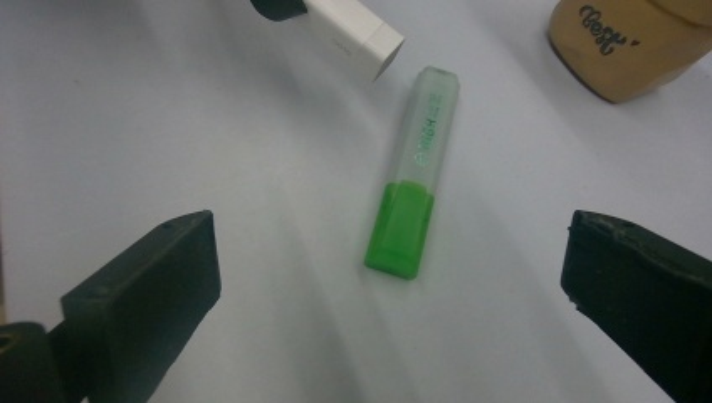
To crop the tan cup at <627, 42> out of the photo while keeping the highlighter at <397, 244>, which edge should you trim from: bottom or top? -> Top
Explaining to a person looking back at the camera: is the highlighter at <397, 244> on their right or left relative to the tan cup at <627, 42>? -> Right
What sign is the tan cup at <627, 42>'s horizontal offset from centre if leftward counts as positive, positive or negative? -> Negative
